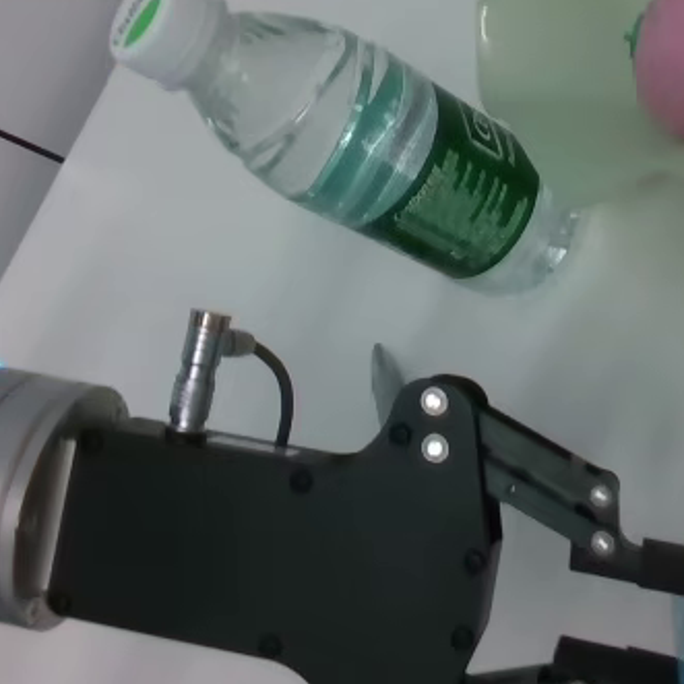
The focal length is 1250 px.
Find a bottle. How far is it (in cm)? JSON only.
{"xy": [327, 118], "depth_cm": 39.6}
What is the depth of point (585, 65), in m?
0.463
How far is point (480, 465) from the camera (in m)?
0.264
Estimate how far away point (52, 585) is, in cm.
27.8
